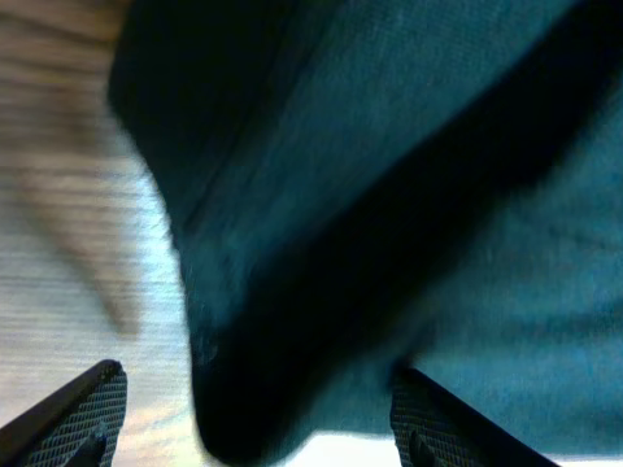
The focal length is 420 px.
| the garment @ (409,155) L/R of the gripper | right |
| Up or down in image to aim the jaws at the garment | up |
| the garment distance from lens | 77 millimetres |
